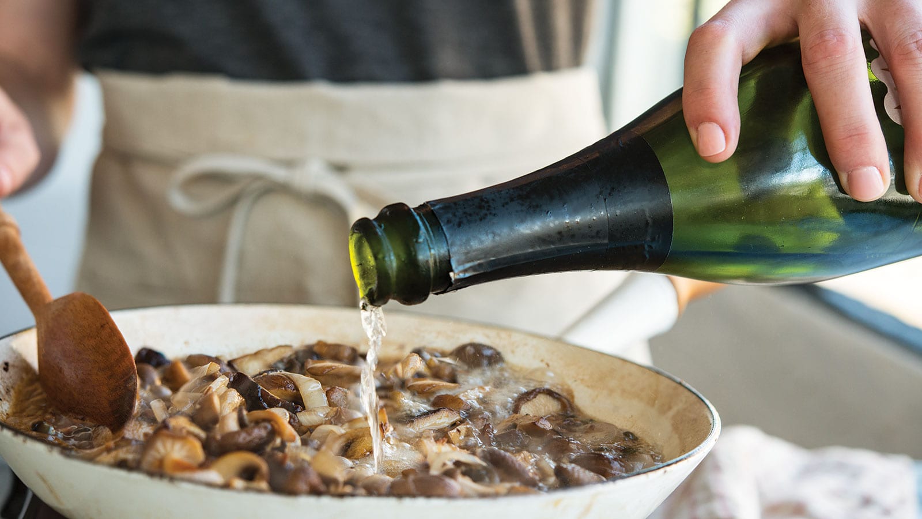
The beige apron and the sliced mushroom at pixel x=258, y=394: which one is nearer to the camera?
1: the sliced mushroom
2: the beige apron
1
Distance of the sliced mushroom at pixel x=258, y=394 relative to the beige apron at pixel x=314, y=180?
1: 57.0 cm
2: 29.2 cm
2
